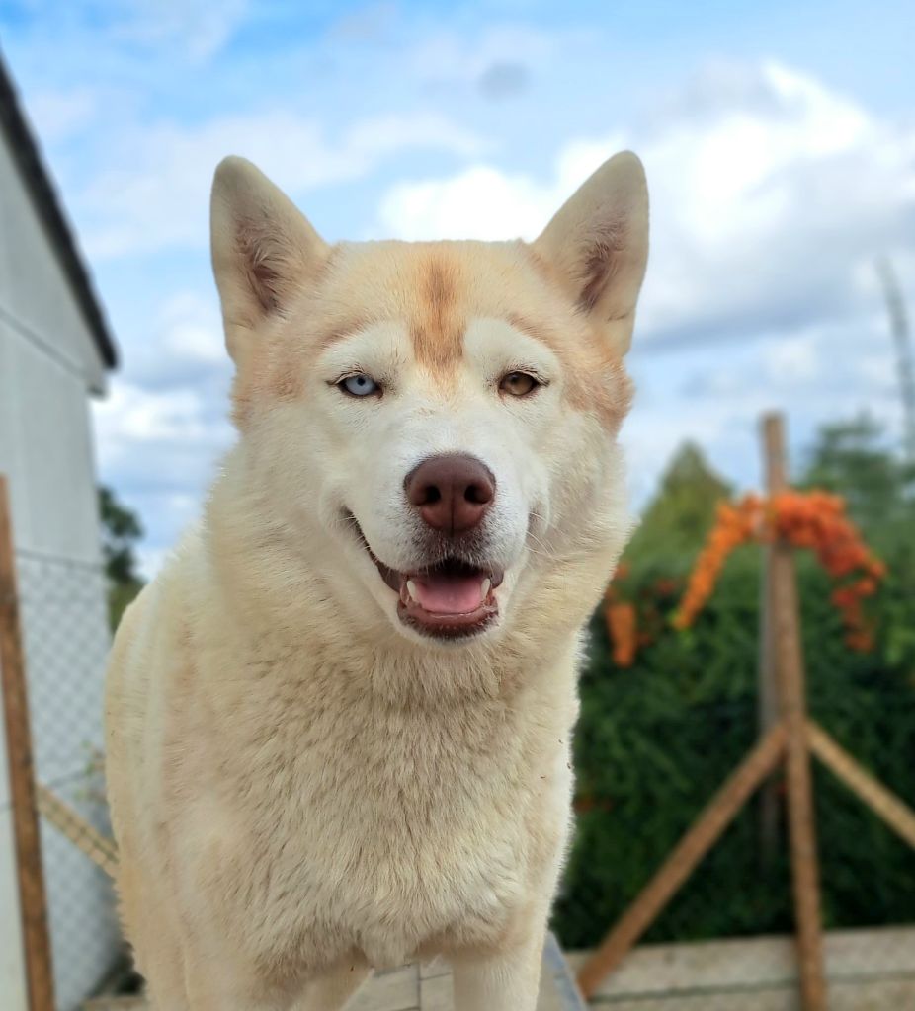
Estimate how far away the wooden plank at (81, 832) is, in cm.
339.1
